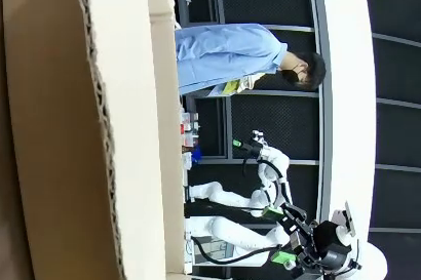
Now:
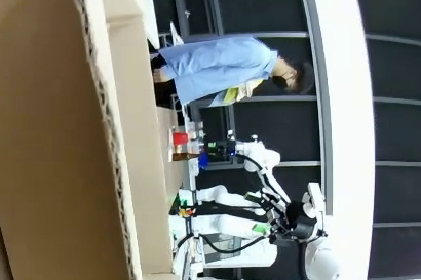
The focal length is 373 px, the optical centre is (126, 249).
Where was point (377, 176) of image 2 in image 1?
[376, 180]
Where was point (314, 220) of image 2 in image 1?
[348, 248]
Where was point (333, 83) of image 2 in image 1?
[336, 81]
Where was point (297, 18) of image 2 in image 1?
[302, 13]
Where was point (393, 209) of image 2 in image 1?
[390, 214]
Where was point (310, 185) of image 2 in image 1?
[348, 204]
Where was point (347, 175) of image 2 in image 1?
[346, 177]
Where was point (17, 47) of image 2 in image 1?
out of view
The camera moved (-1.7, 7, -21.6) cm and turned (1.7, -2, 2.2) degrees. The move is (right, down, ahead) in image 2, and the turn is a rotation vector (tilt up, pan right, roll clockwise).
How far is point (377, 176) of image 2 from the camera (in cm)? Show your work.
In image 1: (376, 180)
Lens distortion: too large to triangulate
Depth by eye ≈ 414.9 cm
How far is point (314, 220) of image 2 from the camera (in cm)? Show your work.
In image 1: (348, 248)
Lens distortion: too large to triangulate
Depth by eye ≈ 80.9 cm
